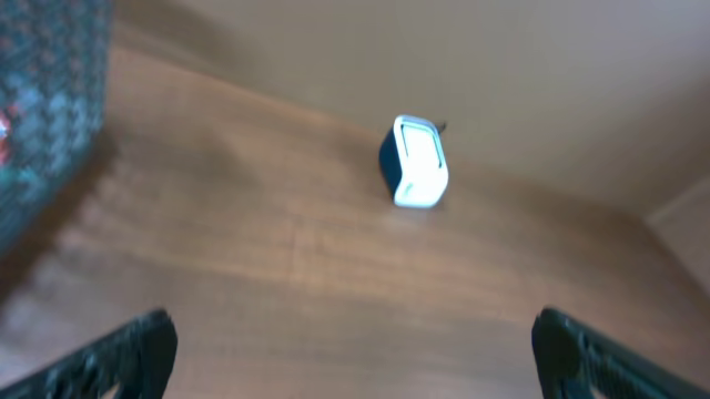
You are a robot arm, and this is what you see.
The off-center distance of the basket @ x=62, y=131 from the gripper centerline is twenty-five centimetres left.
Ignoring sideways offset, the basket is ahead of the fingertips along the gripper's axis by twenty-two centimetres.
